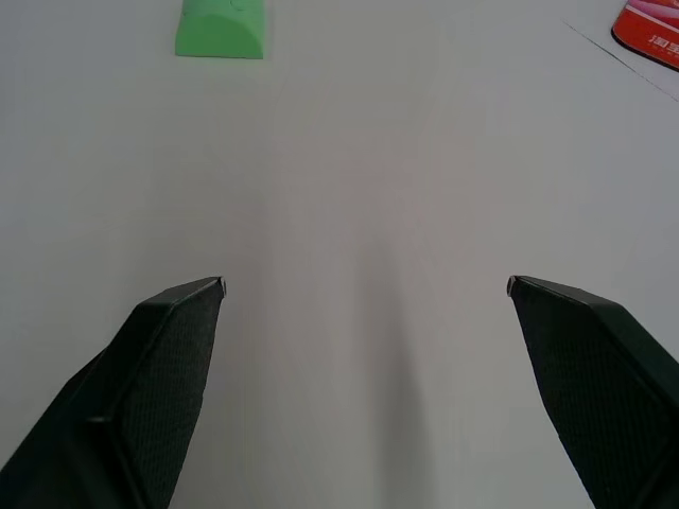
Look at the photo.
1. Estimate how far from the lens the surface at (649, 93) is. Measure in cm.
26.4 centimetres
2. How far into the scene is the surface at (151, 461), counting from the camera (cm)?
6.3 centimetres
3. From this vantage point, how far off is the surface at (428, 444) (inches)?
5.4 inches
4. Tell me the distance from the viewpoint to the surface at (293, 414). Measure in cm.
14.1 centimetres
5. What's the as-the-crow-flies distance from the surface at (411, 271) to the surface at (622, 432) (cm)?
11.3 centimetres
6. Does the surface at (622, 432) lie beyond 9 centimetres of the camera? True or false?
false
